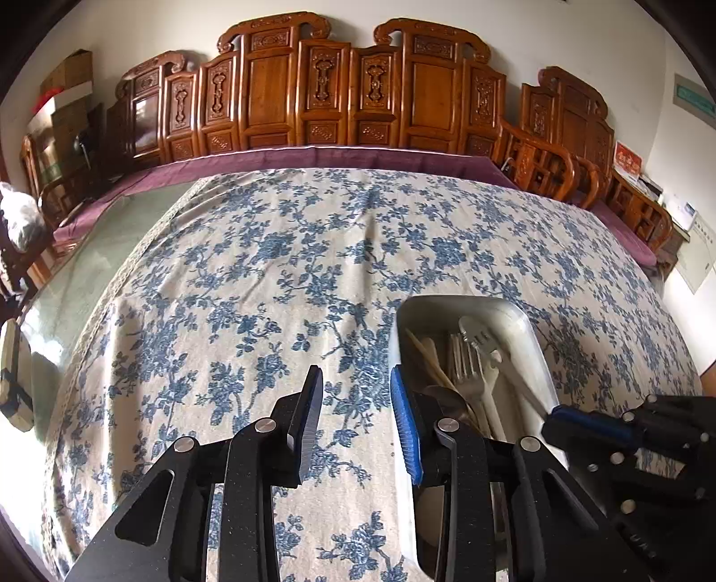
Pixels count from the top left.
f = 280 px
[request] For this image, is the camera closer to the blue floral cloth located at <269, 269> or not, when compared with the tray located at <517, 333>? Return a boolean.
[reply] False
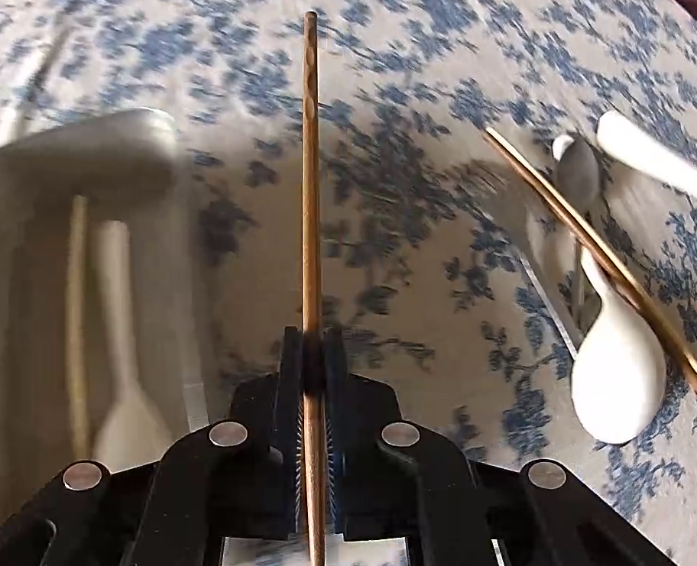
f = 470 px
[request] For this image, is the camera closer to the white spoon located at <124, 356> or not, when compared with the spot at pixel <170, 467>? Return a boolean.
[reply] False
